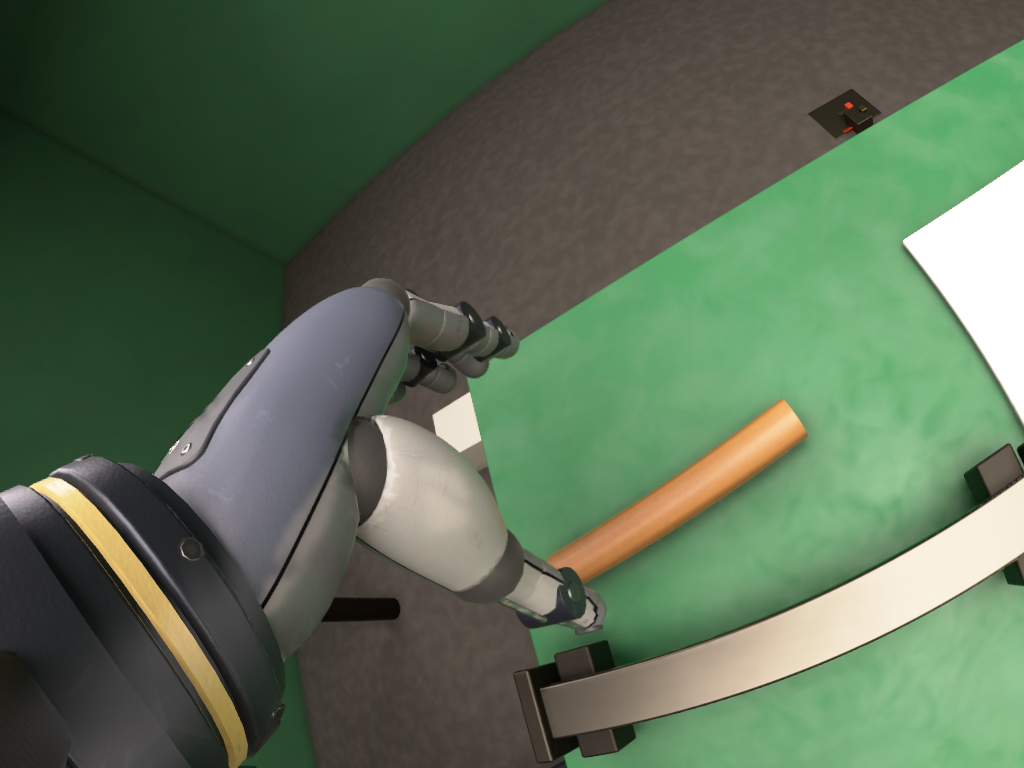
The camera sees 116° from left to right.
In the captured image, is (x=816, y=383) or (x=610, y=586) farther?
(x=610, y=586)

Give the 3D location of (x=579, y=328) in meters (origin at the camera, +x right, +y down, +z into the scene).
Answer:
(0.053, -0.043, 0.392)

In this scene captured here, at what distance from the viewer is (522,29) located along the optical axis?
183.1 centimetres

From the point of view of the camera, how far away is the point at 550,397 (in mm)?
388

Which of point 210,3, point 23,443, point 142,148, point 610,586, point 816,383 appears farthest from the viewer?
point 142,148

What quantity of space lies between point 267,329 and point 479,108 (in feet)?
4.704

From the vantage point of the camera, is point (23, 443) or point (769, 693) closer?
point (769, 693)

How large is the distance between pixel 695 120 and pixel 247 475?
5.175 ft

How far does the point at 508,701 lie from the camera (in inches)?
42.28

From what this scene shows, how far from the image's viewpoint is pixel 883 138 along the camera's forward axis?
0.280 m

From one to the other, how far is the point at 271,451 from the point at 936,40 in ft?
5.992

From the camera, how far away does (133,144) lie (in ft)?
5.569

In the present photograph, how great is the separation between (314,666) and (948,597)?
6.032 feet

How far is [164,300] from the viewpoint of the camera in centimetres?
179.8

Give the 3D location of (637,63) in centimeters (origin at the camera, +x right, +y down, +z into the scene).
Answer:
(44.7, -114.1, 152.2)

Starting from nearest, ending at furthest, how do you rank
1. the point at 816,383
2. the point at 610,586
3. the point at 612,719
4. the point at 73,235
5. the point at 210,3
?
the point at 612,719 < the point at 816,383 < the point at 610,586 < the point at 210,3 < the point at 73,235

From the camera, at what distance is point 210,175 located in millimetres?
1997

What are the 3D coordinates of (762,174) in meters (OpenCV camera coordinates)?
(0.647, -0.541, 1.126)

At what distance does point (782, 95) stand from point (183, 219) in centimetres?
257.0

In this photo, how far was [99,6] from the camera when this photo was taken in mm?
1124

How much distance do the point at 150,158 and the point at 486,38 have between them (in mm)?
1641

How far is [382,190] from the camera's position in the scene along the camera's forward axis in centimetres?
221.4
